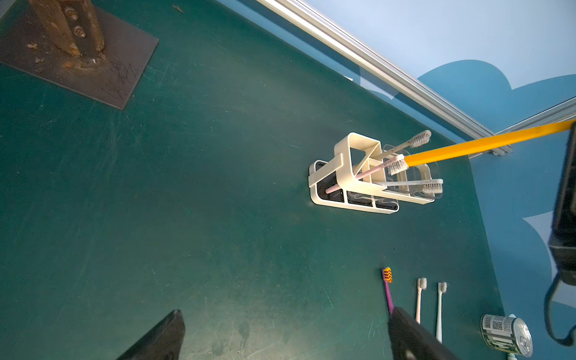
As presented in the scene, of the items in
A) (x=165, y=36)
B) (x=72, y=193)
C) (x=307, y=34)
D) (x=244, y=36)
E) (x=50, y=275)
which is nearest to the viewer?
(x=50, y=275)

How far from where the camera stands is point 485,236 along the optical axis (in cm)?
62.4

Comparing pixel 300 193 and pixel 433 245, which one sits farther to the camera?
pixel 433 245

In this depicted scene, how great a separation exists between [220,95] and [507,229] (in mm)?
850

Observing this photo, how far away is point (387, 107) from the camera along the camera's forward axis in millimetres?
597

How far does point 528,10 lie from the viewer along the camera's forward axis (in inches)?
17.24

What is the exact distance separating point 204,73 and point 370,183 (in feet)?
1.080

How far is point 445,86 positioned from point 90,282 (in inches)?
32.54

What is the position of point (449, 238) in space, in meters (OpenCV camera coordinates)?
(0.431, 0.146, 0.542)

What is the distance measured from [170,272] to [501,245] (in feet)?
2.825

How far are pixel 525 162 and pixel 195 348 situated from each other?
3.091 ft

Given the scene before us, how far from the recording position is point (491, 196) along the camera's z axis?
66.1cm

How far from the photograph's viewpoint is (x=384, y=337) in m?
0.361

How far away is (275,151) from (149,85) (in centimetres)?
21.6

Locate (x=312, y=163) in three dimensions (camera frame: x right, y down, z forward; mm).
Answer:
(47, -27, 400)

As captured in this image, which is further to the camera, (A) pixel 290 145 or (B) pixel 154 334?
(A) pixel 290 145

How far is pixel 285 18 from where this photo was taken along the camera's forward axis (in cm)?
42.7

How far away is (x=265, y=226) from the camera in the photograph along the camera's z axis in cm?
33.1

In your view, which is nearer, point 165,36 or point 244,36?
point 165,36

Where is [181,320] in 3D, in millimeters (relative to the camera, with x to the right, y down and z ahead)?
(-46, 57, 85)

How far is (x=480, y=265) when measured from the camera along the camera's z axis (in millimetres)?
567

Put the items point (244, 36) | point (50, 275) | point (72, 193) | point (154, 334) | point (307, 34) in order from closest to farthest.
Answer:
point (154, 334), point (50, 275), point (72, 193), point (244, 36), point (307, 34)

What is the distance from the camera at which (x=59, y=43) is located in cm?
26.5
